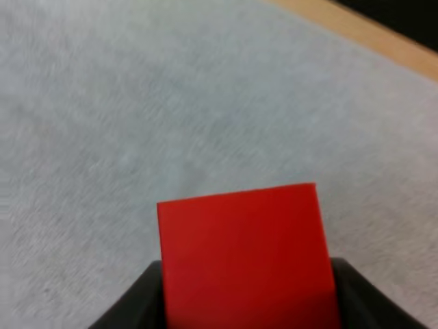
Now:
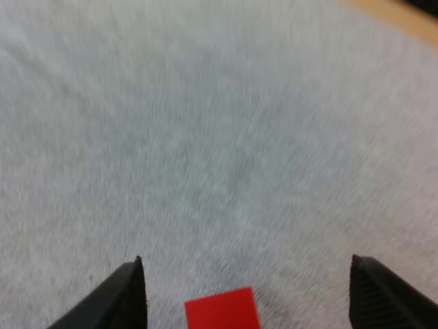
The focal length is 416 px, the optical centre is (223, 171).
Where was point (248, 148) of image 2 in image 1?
[197, 162]
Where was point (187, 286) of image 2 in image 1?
hidden
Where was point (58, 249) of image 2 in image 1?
[14, 266]
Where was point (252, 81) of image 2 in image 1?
[201, 95]
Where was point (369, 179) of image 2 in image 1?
hidden
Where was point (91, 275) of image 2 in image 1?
[47, 288]
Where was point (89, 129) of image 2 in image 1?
[43, 148]
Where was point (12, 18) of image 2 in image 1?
out of view
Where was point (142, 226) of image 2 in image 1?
[94, 242]
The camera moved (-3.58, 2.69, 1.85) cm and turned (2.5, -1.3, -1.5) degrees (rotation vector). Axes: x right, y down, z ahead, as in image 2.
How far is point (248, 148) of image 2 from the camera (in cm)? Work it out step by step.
Match in image 1: (197, 162)
Lens distortion: small
With the camera's turn undone = (197, 162) rotated by (-2.5, 1.3, 1.5) degrees = (206, 180)
Parallax in x = 206 − 248 = -42 px
Pixels from centre = 206 − 223 = -17 px
Depth = (focal length × move right − pixels from centre × move ahead) ÷ parallax = (416 × (-3.58) − (-17) × 1.85) ÷ (-42) = (-1489.28 − (-31.45)) ÷ (-42) = -1457.83 ÷ (-42) = 34.7 cm
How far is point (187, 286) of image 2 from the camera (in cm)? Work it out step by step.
Match in image 1: hidden, so can't triangulate
Estimated depth ≈ 29.7 cm
